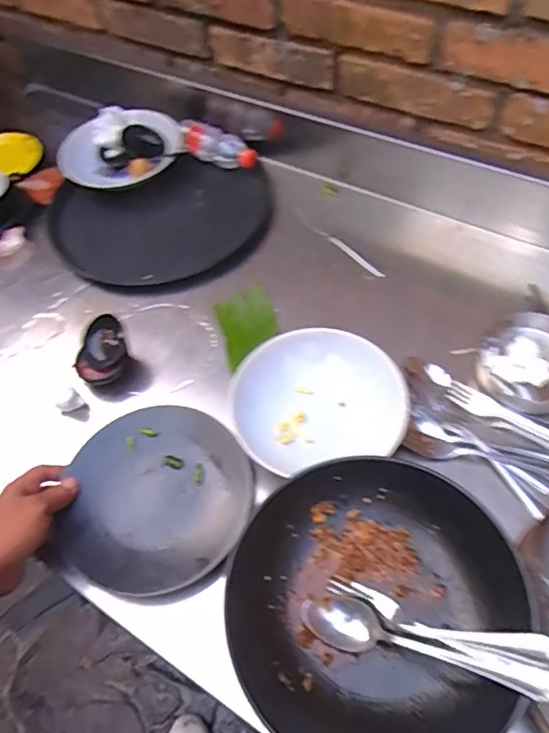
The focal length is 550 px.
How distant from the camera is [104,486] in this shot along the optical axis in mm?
591

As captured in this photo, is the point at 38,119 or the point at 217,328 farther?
the point at 38,119

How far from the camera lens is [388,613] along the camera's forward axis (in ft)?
1.514

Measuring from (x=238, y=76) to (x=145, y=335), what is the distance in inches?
16.40

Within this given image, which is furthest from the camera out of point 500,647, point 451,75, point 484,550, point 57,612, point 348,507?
point 57,612

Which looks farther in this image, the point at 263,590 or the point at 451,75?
the point at 451,75

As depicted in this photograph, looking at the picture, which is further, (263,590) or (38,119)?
(38,119)

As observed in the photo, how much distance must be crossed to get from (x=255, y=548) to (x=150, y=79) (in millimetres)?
821

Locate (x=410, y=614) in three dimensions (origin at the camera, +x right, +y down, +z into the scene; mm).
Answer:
(115, 210, 464)

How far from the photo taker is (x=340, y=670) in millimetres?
451

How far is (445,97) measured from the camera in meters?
0.673

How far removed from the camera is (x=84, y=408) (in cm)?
66.8

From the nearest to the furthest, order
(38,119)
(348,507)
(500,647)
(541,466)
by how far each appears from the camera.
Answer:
(500,647)
(348,507)
(541,466)
(38,119)

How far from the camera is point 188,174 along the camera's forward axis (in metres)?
0.834

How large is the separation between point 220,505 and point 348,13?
593 millimetres

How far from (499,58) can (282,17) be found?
274mm

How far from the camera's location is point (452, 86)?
65.9 centimetres

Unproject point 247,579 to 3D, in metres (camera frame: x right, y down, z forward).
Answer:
(-0.023, 0.186, 0.478)

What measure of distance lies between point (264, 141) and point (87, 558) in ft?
2.219

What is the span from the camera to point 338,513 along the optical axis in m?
0.512

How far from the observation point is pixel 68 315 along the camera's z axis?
0.744m

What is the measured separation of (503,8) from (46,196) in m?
0.678

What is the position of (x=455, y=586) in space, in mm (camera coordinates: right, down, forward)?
(157, 190, 473)
